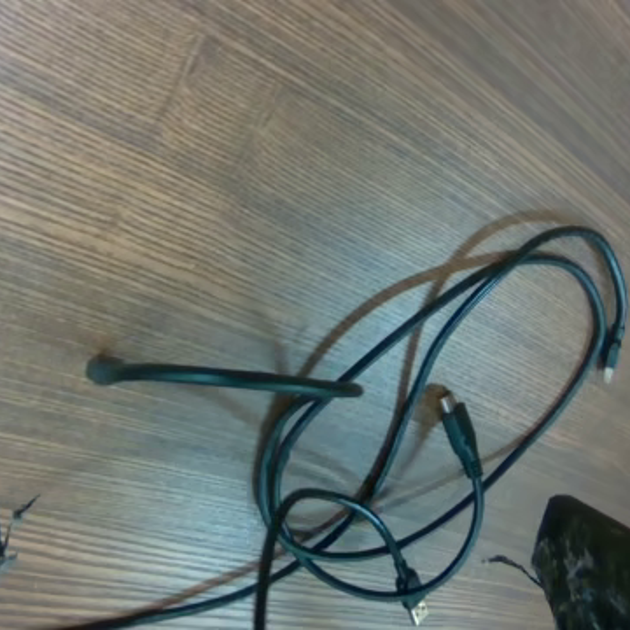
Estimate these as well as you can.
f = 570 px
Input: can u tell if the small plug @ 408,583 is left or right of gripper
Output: right
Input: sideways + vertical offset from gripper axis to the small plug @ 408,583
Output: 0.087 m to the right, 0.249 m down
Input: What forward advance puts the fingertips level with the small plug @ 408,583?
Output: about 0.186 m
